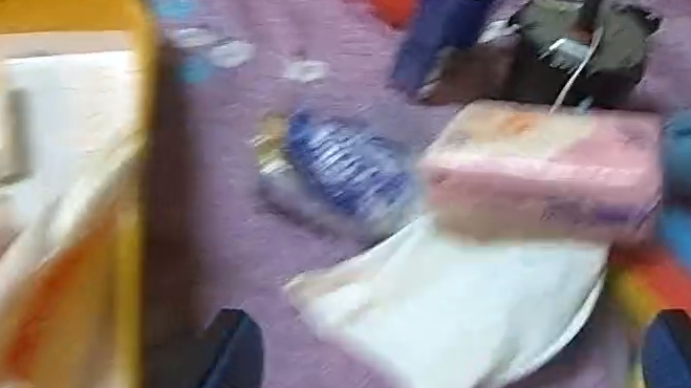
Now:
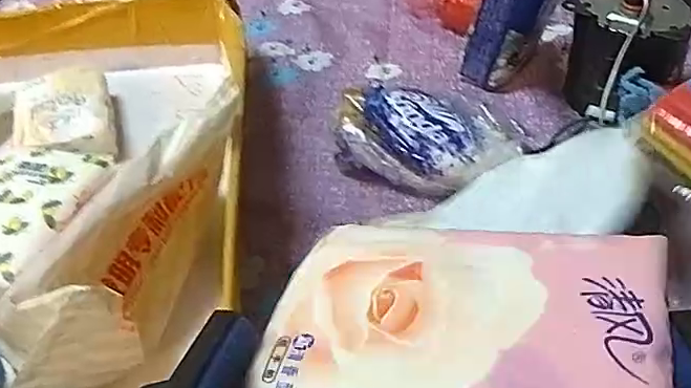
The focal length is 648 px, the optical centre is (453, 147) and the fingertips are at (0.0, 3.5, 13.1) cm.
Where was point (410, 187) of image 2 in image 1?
[327, 228]
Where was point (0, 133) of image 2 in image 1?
out of view
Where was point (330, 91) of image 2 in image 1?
[248, 95]
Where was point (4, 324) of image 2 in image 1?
out of view
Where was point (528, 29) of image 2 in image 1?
[466, 43]
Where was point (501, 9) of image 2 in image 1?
[439, 23]
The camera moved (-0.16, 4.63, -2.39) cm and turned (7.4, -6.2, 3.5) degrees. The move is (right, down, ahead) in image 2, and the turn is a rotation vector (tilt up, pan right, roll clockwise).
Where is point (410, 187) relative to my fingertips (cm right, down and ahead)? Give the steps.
In image 1: (327, 228)
Lens distortion: small
Without the rotation = (327, 228) rotated by (-7.4, 6.2, -3.5) degrees = (404, 319)
Parallax in y = 319 - 187 = 132 px
Pixels from centre = 319 - 147 = 172 px
Depth = (focal length · move down - pixels from centre · move ahead) / parallax = (648 · 4.63 - 172 · (-2.39)) / 132 = (3000.24 - (-411.08)) / 132 = 3411.32 / 132 = 25.8 cm
Right of the camera = (x - centre x) · depth / focal length = (410 - 453) · 25.8 / 648 = -1.7 cm
Down from the camera = (y - centre y) · depth / focal length = (187 - 147) · 25.8 / 648 = 1.6 cm
From the fingertips = (right, down, depth) - fingertips = (-1.7, 1.6, 25.8) - (0.0, 3.5, 13.1) = (-1.7, -1.9, 12.7) cm
Between the fingers? no
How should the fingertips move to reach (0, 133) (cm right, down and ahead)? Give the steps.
In image 1: out of view, so can't triangulate
Depth ≈ 26.2 cm
Right of the camera ≈ -22.3 cm
Down from the camera ≈ -0.7 cm
From the fingertips = (right, down, depth) - fingertips = (-22.3, -0.7, 26.2) - (0.0, 3.5, 13.1) = (-22.3, -4.2, 13.1) cm
Between the fingers? no
